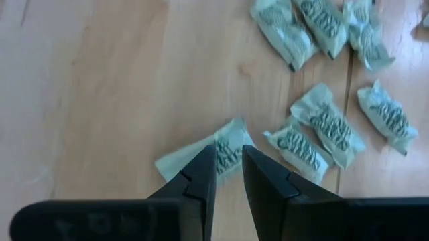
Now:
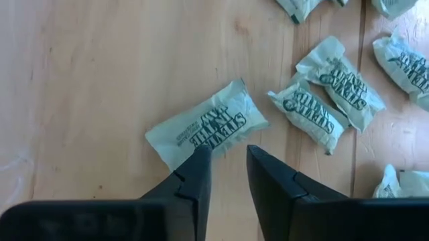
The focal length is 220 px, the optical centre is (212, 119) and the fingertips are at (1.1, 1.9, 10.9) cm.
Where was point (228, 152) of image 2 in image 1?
[227, 185]
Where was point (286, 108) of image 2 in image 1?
[280, 146]
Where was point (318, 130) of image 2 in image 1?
[306, 167]
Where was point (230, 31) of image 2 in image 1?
[234, 74]
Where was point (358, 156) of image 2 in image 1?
[340, 191]
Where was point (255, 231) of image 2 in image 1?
out of view
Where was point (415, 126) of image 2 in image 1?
[392, 166]
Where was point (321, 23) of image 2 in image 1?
[314, 71]
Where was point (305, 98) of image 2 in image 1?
[297, 138]
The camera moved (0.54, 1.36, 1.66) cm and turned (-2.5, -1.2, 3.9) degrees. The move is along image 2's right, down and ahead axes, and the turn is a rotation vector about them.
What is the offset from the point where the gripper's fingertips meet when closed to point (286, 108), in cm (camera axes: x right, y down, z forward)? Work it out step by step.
Same point in image 1: (280, 146)
Lens distortion: small
Without the rotation = (280, 146) rotated by (2.5, 1.2, -3.9) degrees = (286, 132)
Parallax in y = 132 - 108 = 24 px
Pixels from centre = 132 - 119 = 13 px
Depth = (focal length × move down - pixels from centre × move ahead) / parallax = (220 × 1.36 - 13 × 1.66) / 24 = (299.2 - 21.58) / 24 = 277.62 / 24 = 11.6 cm
Right of the camera = (x - centre x) × depth / focal length = (286 - 212) × 11.6 / 220 = 3.9 cm
Down from the camera = (y - centre y) × depth / focal length = (108 - 119) × 11.6 / 220 = -0.6 cm
From the fingertips = (right, down, depth) - fingertips = (3.9, -0.6, 11.6) - (1.1, 1.9, 10.9) = (2.8, -2.5, 0.7) cm
Between the fingers? no
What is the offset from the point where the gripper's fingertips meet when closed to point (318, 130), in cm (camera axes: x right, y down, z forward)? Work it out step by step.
Same point in image 1: (306, 167)
Lens distortion: small
Without the rotation = (306, 167) rotated by (2.5, 1.2, -3.9) degrees = (313, 151)
Parallax in y = 151 - 130 = 21 px
Pixels from centre = 151 - 119 = 32 px
Depth = (focal length × move down - pixels from centre × move ahead) / parallax = (220 × 1.36 - 32 × 1.66) / 21 = (299.2 - 53.12) / 21 = 246.08 / 21 = 11.7 cm
Right of the camera = (x - centre x) × depth / focal length = (318 - 212) × 11.7 / 220 = 5.6 cm
Down from the camera = (y - centre y) × depth / focal length = (130 - 119) × 11.7 / 220 = 0.6 cm
From the fingertips = (right, down, depth) - fingertips = (5.6, 0.6, 11.7) - (1.1, 1.9, 10.9) = (4.5, -1.3, 0.8) cm
Between the fingers? maybe
